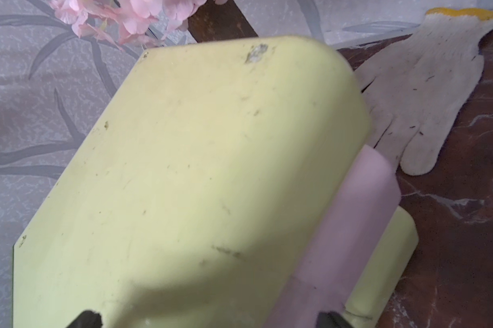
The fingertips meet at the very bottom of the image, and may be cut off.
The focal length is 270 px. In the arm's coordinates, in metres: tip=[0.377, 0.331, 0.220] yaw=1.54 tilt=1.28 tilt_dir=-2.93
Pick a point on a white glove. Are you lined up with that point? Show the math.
White glove: pixel (419, 78)
Spot straight below the gripper: (209, 322)
Error right in the picture ≈ 0.149 m
Error up in the picture ≈ 0.257 m
Picture right, in the arm's axes = (cos(yaw), sin(yaw)) = (cos(1.54), sin(1.54)) = (0.031, 1.000)
Picture up, in the arm's axes = (-sin(yaw), cos(yaw)) = (-1.000, 0.031)
Move = error right × picture right + error up × picture up = 0.149 × (0.031, 1.000) + 0.257 × (-1.000, 0.031) = (-0.252, 0.157) m
Target = tip + move = (0.377, 0.331) + (-0.252, 0.157) = (0.125, 0.488) m
Distance to move = √((-0.252)² + 0.157²) = 0.297 m
Lined up (within 0.02 m)? 0.297 ≥ 0.02, so no
